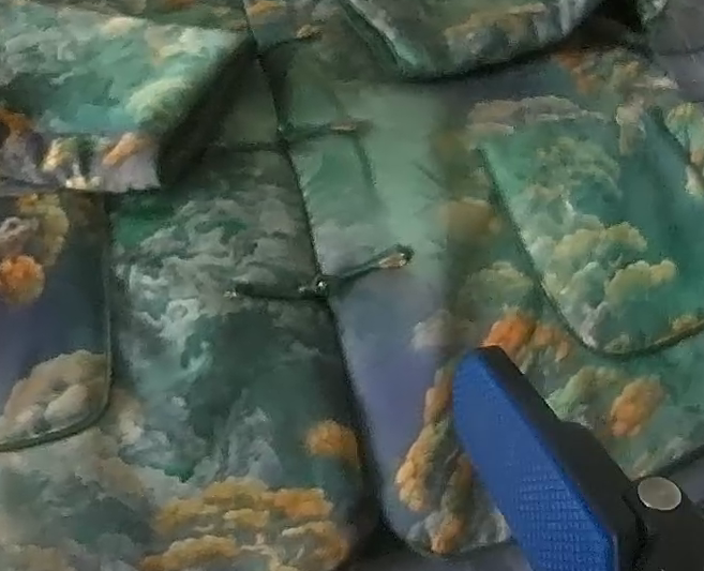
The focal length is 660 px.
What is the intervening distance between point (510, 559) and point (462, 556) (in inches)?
1.40

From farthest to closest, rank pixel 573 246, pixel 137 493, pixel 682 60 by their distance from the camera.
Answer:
pixel 682 60
pixel 573 246
pixel 137 493

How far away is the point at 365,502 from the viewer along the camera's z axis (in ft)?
0.840

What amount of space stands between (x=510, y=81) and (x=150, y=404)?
29.7 centimetres

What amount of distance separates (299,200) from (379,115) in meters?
0.078

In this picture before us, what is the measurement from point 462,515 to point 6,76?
34.7 centimetres

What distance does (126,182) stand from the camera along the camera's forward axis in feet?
1.006

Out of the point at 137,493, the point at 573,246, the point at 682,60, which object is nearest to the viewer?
the point at 137,493

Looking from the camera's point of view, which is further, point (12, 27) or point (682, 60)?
point (682, 60)

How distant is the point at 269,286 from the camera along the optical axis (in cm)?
29.8

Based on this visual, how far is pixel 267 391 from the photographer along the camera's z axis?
0.270 metres

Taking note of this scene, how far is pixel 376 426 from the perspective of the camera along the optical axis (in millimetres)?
274

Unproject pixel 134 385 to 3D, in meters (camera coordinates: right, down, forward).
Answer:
(-0.088, 0.043, 0.265)

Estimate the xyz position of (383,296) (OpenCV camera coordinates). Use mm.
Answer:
(14, 5, 303)

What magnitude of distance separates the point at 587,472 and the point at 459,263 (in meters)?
0.229

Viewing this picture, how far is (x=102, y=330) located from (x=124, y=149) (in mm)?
95

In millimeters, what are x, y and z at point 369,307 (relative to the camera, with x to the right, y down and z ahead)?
(8, 10, 301)

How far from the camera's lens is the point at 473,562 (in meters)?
0.277

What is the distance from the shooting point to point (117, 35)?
14.80 inches

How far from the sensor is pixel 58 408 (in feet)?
0.812

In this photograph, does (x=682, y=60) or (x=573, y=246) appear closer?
(x=573, y=246)

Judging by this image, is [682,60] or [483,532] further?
[682,60]

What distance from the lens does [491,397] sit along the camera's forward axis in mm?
114
